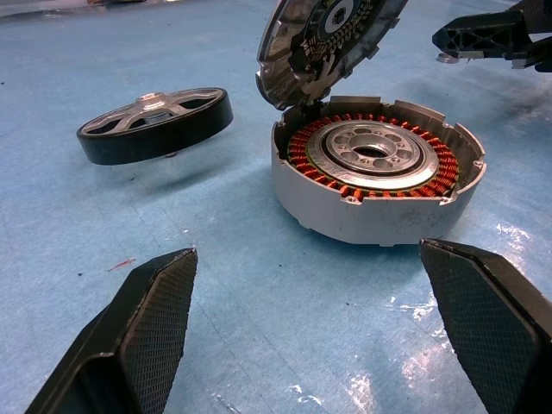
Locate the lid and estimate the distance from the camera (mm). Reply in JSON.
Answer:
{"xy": [328, 39], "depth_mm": 154}

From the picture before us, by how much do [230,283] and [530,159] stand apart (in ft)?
0.643

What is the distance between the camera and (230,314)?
0.406 ft

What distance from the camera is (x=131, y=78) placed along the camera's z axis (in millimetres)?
294

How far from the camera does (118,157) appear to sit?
0.160m

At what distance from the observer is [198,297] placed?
0.424 feet

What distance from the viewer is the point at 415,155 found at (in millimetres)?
151

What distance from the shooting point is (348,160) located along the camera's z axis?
14.7 centimetres

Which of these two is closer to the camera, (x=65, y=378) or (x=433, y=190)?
(x=65, y=378)

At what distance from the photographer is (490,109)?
0.827ft

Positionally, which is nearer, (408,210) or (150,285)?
(150,285)

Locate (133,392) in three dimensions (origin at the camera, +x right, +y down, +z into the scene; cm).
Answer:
(-2.7, 3.5, 6.3)

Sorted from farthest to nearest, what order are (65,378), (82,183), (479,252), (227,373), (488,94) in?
(488,94) → (82,183) → (227,373) → (479,252) → (65,378)

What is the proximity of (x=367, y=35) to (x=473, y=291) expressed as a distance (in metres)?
0.141

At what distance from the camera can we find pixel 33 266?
0.454ft

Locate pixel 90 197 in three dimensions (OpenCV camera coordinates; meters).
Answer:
(-0.096, -0.006, 0.173)
